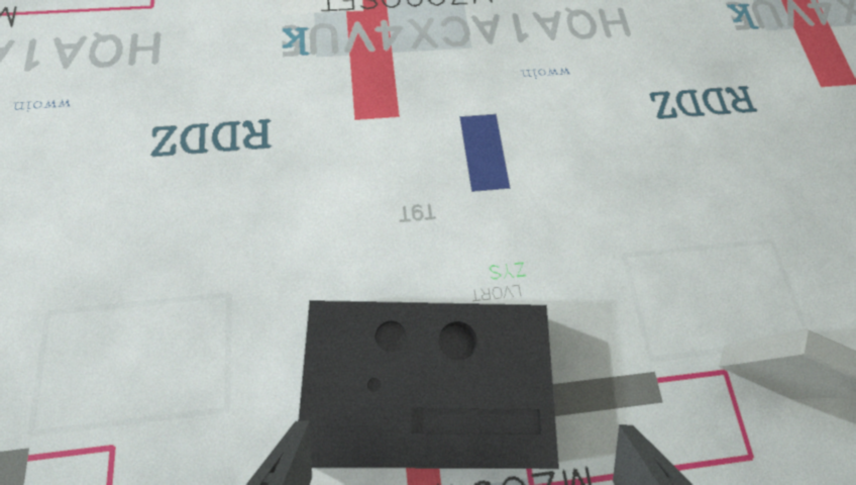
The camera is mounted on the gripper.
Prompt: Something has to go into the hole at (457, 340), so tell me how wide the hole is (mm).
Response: 17 millimeters.

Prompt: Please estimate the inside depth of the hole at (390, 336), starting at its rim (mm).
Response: 6 millimeters.

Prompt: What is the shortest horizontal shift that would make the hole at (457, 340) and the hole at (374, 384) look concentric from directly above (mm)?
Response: 41 millimeters.

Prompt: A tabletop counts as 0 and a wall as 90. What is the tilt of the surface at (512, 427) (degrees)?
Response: 0 deg.

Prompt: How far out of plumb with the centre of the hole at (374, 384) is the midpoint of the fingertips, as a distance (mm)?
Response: 36 millimeters.

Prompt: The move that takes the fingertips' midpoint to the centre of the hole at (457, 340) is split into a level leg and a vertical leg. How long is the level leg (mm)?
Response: 41 millimeters.

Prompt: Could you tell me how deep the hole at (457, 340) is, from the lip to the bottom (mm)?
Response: 13 millimeters.

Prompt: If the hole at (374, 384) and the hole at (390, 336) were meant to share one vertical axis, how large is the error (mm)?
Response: 22 millimeters.

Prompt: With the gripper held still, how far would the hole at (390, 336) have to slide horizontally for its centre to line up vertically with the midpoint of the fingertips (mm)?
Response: 47 millimeters.

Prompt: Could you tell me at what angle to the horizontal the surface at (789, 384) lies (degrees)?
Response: 90 deg.

